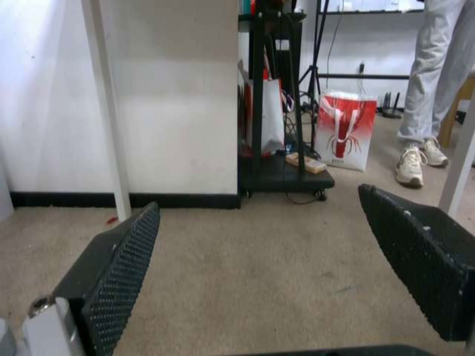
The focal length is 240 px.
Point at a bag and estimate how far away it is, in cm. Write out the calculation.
Position in the image: (347, 114)
Opposite edges: (317, 125), (371, 134)
Size in the image = √((371 − 317)² + (134 − 125)²) = 55 px
True size ≈ 28.1 cm
Distance = focal length × true size / size in the image = 240 × 28.1 / 55 = 122.6 cm
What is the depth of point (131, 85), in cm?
84.3
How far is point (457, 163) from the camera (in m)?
0.839
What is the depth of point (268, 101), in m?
1.078
